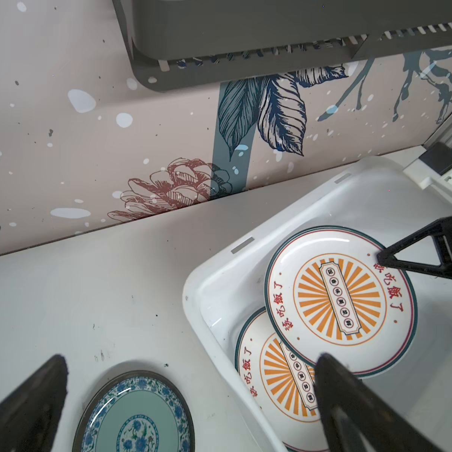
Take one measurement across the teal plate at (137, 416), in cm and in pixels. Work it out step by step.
Physical size ≈ 13.8 cm
Edges: (84, 411), (189, 411)
Size in pixels = 189 − 84 = 105 px
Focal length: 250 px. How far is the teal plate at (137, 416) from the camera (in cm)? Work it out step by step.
Distance = focal length × physical size ÷ size in pixels = 250 × 13.8 ÷ 105 = 32.9 cm
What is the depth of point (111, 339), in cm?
39.7
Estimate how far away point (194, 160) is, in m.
0.48
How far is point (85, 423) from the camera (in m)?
0.33
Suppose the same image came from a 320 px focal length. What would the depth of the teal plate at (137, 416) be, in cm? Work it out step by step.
Distance = focal length × physical size ÷ size in pixels = 320 × 13.8 ÷ 105 = 42.1 cm
